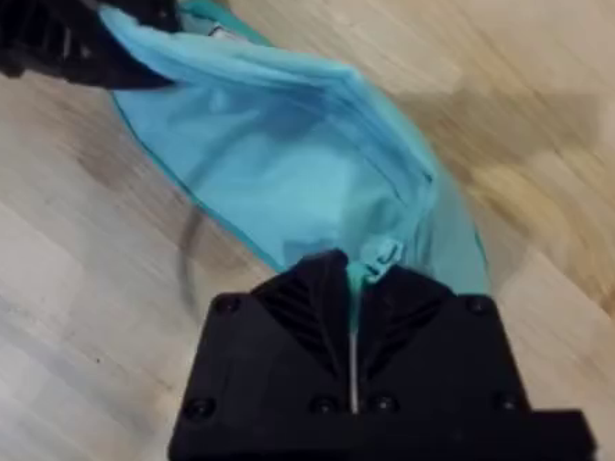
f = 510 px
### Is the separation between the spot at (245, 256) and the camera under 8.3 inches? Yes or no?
No

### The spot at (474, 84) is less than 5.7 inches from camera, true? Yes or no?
No

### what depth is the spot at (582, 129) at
10.7 inches

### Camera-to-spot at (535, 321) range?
11.6 inches

